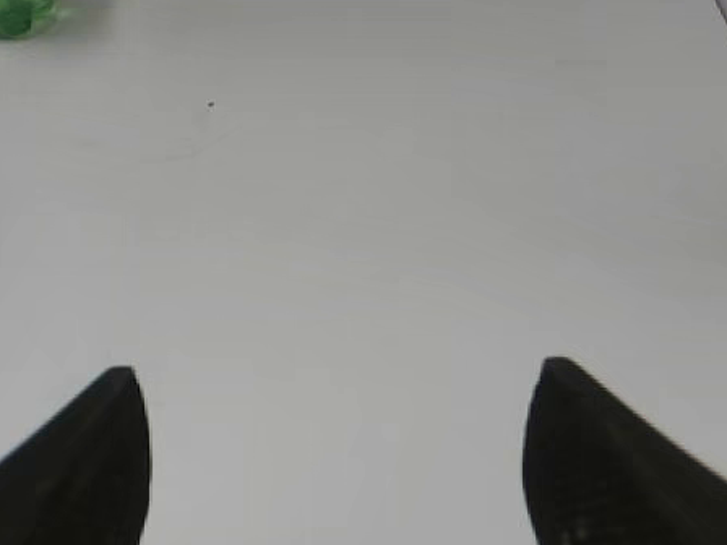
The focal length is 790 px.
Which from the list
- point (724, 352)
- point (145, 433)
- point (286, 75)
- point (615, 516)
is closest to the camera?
point (615, 516)

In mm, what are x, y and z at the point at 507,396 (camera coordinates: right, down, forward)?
(66, 57, 369)

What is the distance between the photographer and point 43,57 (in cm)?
49.6

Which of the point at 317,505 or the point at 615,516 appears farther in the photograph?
the point at 317,505

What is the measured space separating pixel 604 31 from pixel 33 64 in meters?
0.365

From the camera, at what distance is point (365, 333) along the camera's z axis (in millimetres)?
387

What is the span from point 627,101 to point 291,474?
306 millimetres

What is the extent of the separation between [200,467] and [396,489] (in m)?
0.085

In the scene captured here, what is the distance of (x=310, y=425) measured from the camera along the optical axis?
1.174ft

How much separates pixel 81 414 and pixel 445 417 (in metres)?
0.276

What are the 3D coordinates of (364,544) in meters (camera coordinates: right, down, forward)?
(0.000, 0.111, 0.328)

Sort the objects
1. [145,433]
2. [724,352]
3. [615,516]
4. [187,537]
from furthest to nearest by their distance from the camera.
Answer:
[724,352] > [187,537] > [145,433] > [615,516]

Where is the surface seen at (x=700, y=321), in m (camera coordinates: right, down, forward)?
(0.166, 0.024, 0.397)

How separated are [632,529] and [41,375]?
333mm

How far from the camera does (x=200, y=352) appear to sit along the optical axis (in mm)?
378

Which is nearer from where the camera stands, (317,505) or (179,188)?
(317,505)

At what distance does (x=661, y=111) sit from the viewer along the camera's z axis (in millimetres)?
484

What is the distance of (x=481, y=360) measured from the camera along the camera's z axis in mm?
380

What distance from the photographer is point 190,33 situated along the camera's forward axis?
51.4 centimetres

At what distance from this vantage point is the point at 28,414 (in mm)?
357

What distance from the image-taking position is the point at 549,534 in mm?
113

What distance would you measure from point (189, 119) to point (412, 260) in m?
0.163

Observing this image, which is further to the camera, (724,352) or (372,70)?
(372,70)
